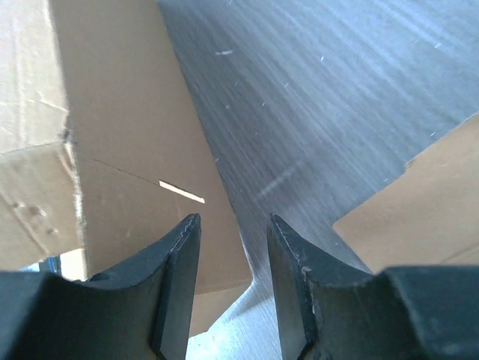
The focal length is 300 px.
> Must the jaws be moved left so they line up with the brown cardboard box at <90, 65>? (Y/N)
Y
> In gripper-forward terms, how far away is the brown cardboard box at <90, 65> from the tips?
7.2 centimetres
